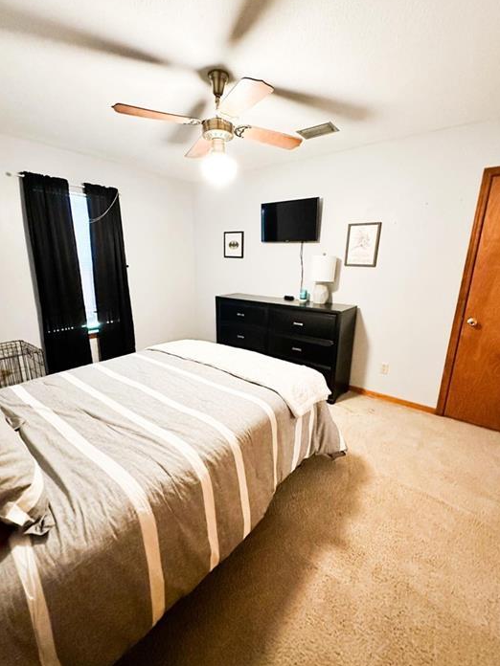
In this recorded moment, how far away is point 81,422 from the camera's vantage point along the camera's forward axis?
4.34ft

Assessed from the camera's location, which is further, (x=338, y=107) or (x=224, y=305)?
(x=224, y=305)

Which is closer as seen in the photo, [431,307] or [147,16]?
[147,16]

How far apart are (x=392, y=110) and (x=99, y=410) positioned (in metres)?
2.73

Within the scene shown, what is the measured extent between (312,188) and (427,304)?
1.66 metres

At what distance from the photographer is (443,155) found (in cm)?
244

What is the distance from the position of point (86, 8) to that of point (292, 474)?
8.81 ft

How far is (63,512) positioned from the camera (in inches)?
34.0

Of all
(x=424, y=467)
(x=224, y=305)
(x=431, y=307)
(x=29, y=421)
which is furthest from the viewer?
(x=224, y=305)

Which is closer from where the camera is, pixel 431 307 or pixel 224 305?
pixel 431 307

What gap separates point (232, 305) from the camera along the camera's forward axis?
3.45 meters

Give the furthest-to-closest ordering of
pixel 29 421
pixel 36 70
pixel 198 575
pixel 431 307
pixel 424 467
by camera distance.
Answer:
pixel 431 307 → pixel 424 467 → pixel 36 70 → pixel 29 421 → pixel 198 575

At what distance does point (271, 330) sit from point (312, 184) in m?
1.62

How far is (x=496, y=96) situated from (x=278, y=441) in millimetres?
2557

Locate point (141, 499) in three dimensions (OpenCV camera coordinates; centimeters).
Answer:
(-36, 55, 93)

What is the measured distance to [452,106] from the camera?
2057 millimetres

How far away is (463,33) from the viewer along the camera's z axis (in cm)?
141

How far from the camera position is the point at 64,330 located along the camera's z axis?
10.0 feet

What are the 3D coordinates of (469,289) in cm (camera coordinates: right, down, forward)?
(183, -36, 247)

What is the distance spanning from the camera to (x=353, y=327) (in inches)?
123

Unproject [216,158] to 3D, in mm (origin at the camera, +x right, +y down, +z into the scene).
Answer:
(-206, -1068, 1795)

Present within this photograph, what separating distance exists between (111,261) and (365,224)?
2.76 metres

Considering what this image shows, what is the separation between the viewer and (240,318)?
135 inches
